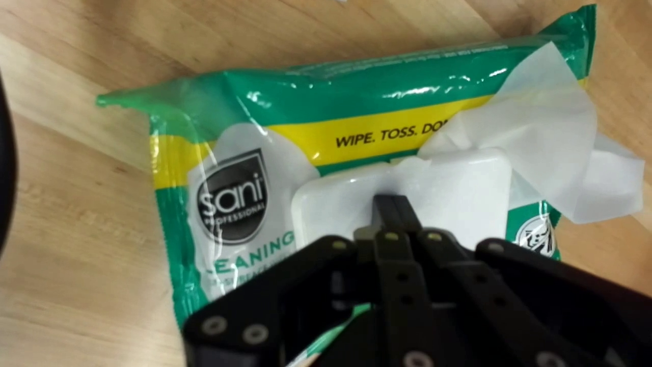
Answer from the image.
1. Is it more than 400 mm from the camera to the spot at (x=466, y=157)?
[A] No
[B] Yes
[A] No
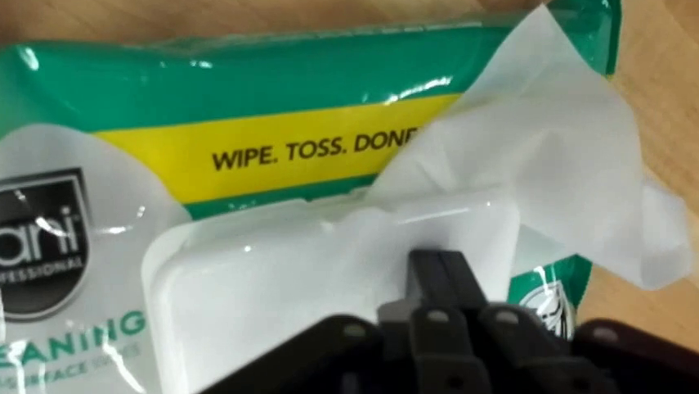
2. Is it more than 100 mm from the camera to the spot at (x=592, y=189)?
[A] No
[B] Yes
[B] Yes
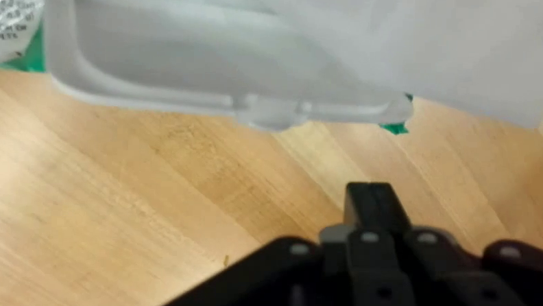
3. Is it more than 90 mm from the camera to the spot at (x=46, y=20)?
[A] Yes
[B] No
[A] Yes
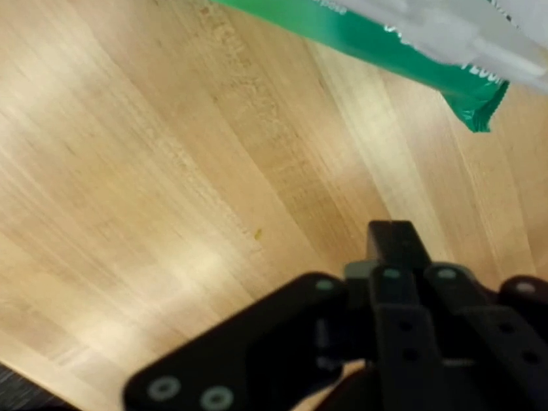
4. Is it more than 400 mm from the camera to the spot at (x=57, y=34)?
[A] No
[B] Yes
[A] No
